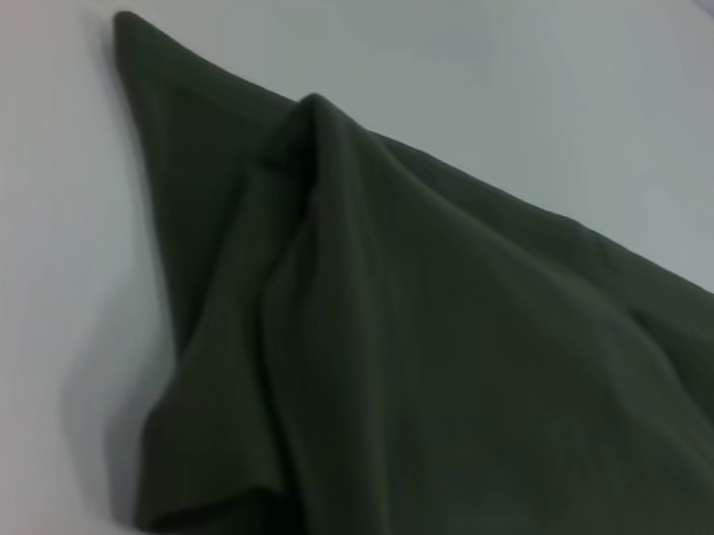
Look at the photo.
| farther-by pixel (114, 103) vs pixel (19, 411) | 8.5 centimetres. |
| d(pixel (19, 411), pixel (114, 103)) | 11.6 centimetres. |
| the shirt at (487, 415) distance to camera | 29.6 centimetres. |
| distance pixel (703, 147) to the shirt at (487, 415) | 47.2 centimetres. |
